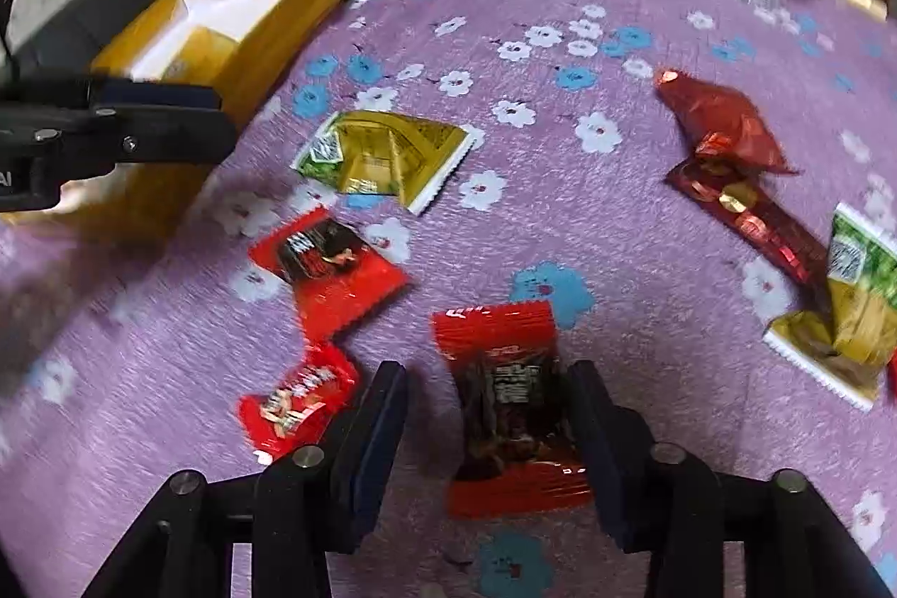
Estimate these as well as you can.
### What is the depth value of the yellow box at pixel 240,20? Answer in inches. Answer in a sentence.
The yellow box at pixel 240,20 lies at roughly 12.1 in from the camera.

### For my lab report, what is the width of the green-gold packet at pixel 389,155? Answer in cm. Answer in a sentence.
The green-gold packet at pixel 389,155 measures 3.5 cm across.

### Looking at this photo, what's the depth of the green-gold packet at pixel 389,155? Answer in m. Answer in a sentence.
Along the camera's viewing axis, the green-gold packet at pixel 389,155 is 0.167 m out.

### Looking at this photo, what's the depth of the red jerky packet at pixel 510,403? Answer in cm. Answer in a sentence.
Along the camera's viewing axis, the red jerky packet at pixel 510,403 is 11.2 cm out.

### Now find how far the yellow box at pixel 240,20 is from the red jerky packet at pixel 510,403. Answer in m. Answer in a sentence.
The 3D distance between the red jerky packet at pixel 510,403 and the yellow box at pixel 240,20 comes to 0.393 m.

